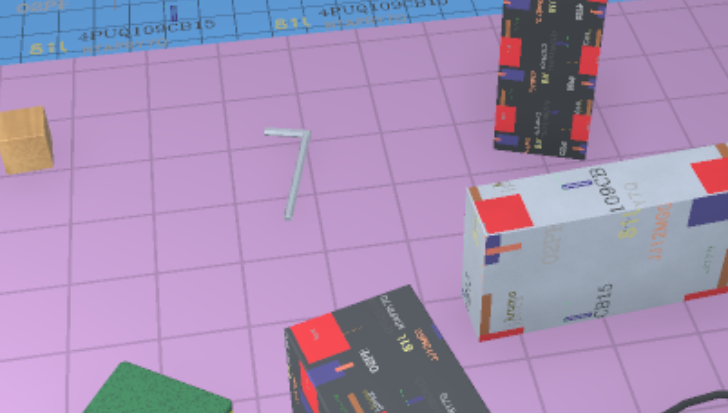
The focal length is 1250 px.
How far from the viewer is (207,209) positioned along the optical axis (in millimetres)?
837

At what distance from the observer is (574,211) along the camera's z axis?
69.6cm

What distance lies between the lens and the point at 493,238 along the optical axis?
0.687m

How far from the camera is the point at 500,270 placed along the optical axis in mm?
708

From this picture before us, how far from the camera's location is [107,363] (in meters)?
0.748

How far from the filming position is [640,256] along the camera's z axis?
72.7 centimetres

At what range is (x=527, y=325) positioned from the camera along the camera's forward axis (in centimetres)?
74.9

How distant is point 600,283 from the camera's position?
2.417 feet

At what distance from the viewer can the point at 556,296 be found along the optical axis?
73.6cm
